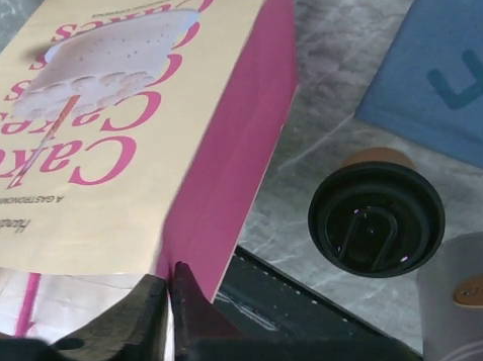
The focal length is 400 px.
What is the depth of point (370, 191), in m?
0.262
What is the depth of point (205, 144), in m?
0.161
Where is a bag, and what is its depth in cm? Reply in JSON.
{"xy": [164, 82], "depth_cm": 19.2}
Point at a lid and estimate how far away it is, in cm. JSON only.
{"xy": [376, 214], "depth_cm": 26.7}
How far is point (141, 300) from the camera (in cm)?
10.9
